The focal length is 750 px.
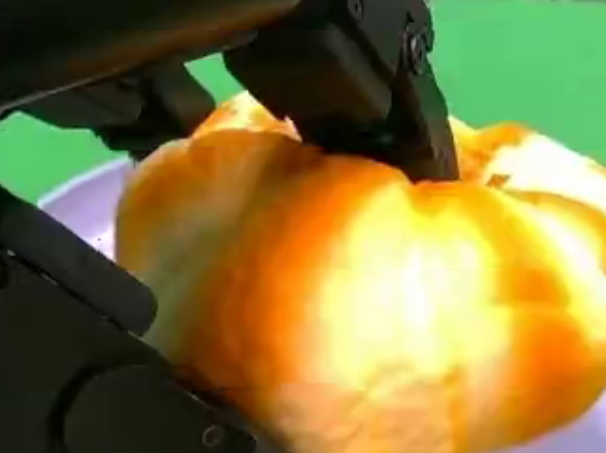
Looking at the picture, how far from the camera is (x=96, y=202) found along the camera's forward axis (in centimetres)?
23.5

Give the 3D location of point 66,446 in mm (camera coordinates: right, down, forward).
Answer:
(-27, 26, 87)

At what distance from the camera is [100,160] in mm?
291

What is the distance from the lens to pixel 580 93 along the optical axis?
39.0cm

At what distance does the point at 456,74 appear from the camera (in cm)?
39.6

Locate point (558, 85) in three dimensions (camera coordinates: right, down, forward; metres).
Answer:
(0.138, -0.077, 0.397)

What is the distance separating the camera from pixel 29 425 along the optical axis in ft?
0.277

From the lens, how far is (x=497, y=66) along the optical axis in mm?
408

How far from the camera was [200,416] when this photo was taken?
9.4 cm

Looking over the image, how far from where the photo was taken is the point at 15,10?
0.201 feet

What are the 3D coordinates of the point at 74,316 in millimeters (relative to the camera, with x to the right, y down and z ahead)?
(-26, 10, 86)

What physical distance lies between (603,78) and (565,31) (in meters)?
0.072

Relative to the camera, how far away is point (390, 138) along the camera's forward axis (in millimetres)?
136
